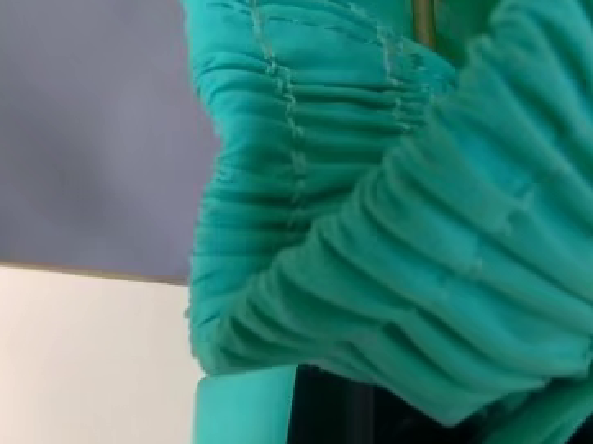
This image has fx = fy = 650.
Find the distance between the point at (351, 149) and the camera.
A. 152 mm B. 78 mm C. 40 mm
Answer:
B
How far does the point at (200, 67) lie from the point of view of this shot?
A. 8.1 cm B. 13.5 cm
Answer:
A
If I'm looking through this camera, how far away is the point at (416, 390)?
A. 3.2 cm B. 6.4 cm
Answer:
B
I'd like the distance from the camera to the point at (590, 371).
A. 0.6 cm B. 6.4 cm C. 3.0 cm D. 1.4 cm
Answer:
B
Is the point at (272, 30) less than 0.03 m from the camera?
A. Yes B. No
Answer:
B
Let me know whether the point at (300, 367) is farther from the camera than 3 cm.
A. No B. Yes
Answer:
B
